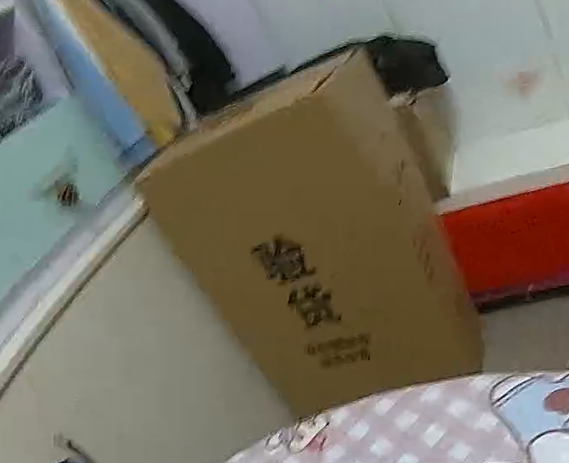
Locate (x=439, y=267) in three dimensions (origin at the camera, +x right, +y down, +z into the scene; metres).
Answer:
(0.319, 0.071, 1.037)

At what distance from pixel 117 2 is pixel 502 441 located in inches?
50.51

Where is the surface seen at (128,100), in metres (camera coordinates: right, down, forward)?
(-0.349, -0.299, 1.093)

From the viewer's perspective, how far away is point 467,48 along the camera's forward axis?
131.0 centimetres

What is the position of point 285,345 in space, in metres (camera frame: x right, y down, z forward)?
(0.000, 0.246, 1.102)

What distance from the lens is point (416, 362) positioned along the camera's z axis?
3.383ft

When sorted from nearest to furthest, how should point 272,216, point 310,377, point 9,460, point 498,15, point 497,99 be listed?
point 9,460 → point 272,216 → point 310,377 → point 498,15 → point 497,99

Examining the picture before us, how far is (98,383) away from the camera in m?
0.826

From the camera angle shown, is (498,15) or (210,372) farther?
(498,15)

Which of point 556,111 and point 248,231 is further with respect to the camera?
point 556,111

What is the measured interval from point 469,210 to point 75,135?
913 millimetres

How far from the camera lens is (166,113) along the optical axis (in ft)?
3.831

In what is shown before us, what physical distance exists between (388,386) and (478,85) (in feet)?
2.861

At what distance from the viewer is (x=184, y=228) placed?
1.006 metres

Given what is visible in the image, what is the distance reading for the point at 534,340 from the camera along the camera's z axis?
118.2 centimetres

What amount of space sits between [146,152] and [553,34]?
107.3 cm

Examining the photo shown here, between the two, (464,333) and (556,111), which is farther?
(556,111)

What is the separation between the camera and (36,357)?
2.440ft

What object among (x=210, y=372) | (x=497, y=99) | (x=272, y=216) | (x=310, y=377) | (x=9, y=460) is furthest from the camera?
(x=497, y=99)

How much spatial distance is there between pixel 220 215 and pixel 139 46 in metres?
0.517

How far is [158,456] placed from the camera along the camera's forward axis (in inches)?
34.41

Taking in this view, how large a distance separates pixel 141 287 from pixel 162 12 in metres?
0.752

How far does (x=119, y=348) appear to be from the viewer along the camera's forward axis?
2.916 feet
